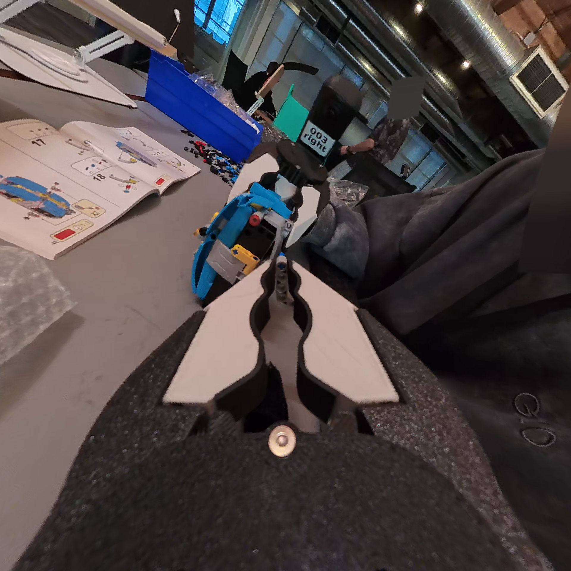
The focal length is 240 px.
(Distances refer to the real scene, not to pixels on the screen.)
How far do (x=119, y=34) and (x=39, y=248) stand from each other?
52.3 cm

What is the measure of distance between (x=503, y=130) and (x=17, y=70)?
20.818 feet

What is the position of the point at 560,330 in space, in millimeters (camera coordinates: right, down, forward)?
(249, 41, 217)

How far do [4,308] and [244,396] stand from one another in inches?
5.56

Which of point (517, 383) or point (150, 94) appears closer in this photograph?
point (517, 383)

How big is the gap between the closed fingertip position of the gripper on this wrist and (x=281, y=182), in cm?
17.6

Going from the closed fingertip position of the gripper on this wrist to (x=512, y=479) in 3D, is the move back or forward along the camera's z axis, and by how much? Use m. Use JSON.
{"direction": "forward", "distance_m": 0.037}

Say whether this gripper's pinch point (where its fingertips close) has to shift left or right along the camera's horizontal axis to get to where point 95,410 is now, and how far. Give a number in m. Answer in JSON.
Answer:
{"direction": "left", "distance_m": 0.108}

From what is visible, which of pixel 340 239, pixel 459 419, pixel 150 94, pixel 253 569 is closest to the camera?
pixel 253 569

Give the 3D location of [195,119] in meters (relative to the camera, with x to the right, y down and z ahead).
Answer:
(-0.230, -0.426, 0.615)

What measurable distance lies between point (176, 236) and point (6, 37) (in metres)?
0.465

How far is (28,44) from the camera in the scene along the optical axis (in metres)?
0.407

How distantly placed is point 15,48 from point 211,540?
680mm

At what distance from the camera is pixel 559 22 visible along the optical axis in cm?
281.0

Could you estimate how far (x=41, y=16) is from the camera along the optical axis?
8.639 ft

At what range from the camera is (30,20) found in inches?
91.94

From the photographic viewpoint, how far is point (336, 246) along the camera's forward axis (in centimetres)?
43.6

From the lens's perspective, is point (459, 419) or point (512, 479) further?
point (512, 479)

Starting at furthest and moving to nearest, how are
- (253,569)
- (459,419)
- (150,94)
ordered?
(150,94) → (459,419) → (253,569)

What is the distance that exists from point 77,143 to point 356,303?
0.436 metres

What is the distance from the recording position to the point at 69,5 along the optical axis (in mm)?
3208

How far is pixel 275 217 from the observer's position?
0.197 m

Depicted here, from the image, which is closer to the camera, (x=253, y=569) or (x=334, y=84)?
(x=253, y=569)

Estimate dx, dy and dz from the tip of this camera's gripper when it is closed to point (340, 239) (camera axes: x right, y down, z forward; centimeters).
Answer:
(9.8, -6.8, 27.6)

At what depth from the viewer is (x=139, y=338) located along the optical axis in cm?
17.9

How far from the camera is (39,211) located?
0.659ft

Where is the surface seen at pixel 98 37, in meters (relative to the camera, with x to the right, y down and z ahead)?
(-2.415, -3.203, 3.096)
